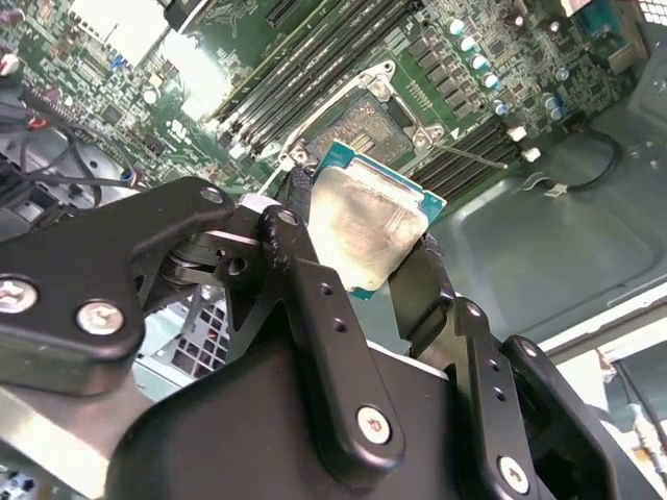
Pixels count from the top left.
### Is the surface at (130, 298) more remote from the camera than the surface at (649, 257)? (yes/no)
no

### Report the depth value at the surface at (258, 232). [metres]
0.110 metres

### From the surface at (34, 240), how far is the surface at (130, 298) in metres?
0.018 metres

